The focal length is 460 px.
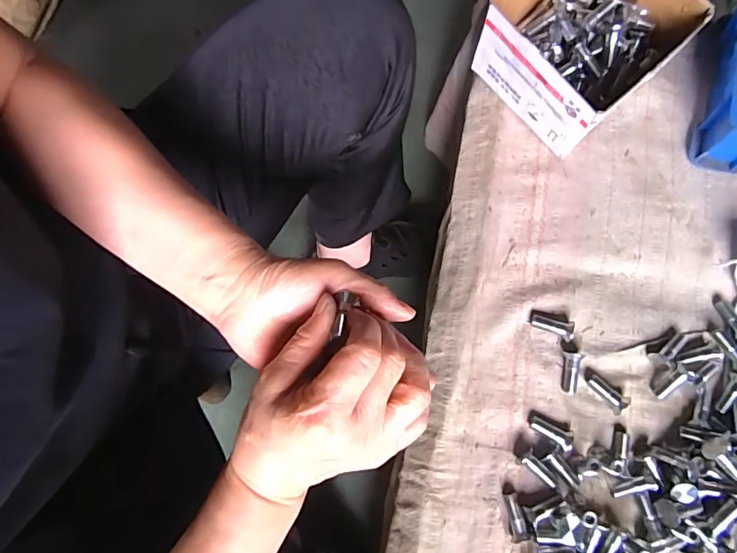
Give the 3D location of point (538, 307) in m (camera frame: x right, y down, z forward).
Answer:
(0.152, 0.027, 0.400)

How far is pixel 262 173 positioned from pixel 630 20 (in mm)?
358

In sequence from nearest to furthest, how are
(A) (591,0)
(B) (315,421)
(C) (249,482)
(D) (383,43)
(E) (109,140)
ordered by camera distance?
1. (B) (315,421)
2. (C) (249,482)
3. (E) (109,140)
4. (D) (383,43)
5. (A) (591,0)

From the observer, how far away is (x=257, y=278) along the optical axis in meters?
0.277

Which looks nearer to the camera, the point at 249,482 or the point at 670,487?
the point at 249,482

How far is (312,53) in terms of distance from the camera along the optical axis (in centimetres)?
35.5

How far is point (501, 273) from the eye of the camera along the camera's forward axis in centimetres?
40.9

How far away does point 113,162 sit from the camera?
11.09 inches

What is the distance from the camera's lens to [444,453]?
0.381 metres

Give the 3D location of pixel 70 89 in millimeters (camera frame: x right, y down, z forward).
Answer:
(-171, -108, 283)

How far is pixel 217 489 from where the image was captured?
10.25 inches

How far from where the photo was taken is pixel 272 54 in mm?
363

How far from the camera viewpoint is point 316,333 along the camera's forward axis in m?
0.262

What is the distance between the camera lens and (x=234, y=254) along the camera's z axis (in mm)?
282

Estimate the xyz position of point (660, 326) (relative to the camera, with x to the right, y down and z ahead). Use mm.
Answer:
(261, 45, 392)

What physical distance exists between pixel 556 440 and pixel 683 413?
0.116m

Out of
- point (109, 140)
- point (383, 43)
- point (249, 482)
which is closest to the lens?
point (249, 482)

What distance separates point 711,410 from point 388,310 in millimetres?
308

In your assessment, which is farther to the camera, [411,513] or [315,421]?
[411,513]

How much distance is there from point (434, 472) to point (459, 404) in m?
0.059

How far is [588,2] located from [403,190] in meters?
0.273

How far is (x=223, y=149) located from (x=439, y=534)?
14.06 inches

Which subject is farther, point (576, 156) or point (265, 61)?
point (576, 156)
